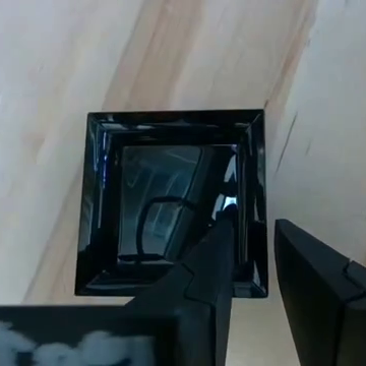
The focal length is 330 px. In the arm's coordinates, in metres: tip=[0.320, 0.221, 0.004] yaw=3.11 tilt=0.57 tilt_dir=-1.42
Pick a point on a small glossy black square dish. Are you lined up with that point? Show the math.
Small glossy black square dish: at (172, 203)
Spot straight below the gripper: (261, 239)
Gap right in the picture ≈ -0.031 m
Gap up in the picture ≈ 0.013 m
Picture right, in the arm's axes = (cos(yaw), sin(yaw)) = (cos(3.11), sin(3.11)) = (-1.000, 0.032)
Picture up, in the arm's axes = (-sin(yaw), cos(yaw)) = (-0.032, -1.000)
Move = gap right × picture right + gap up × picture up = -0.031 × (-1.000, 0.032) + 0.013 × (-0.032, -1.000) = (0.031, -0.014) m
Goal = tip + move = (0.320, 0.221) + (0.031, -0.014) = (0.351, 0.207) m
Distance to move = √(0.031² + (-0.014)²) = 0.034 m
Lined up (within 0.02 m)? 0.034 ≥ 0.02, so no
